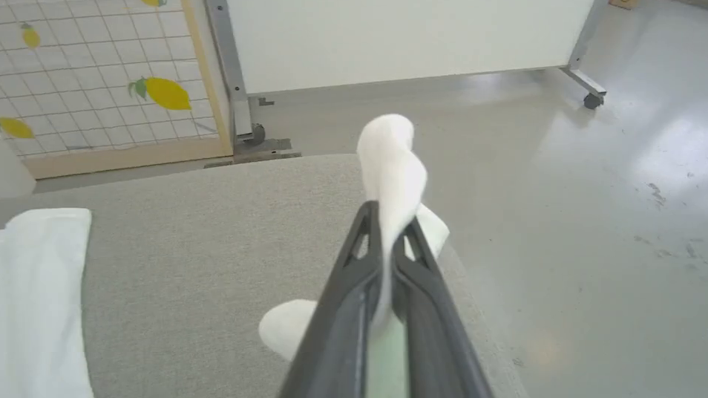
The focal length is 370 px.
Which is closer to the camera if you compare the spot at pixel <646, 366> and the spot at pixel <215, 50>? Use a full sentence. Between the spot at pixel <646, 366> and the spot at pixel <215, 50>, the one that comes first in depth is the spot at pixel <646, 366>.
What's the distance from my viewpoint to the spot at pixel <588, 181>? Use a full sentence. Measured from the camera, the spot at pixel <588, 181> is 97.6 cm away.
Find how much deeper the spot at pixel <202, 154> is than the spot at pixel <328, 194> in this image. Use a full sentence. The depth of the spot at pixel <202, 154> exceeds that of the spot at pixel <328, 194> by 54.5 cm.
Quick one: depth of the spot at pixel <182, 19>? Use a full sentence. In camera coordinates, the spot at pixel <182, 19> has a depth of 72.5 cm.
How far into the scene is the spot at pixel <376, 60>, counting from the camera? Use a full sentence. The range from the camera to the spot at pixel <376, 60> is 107.2 cm.
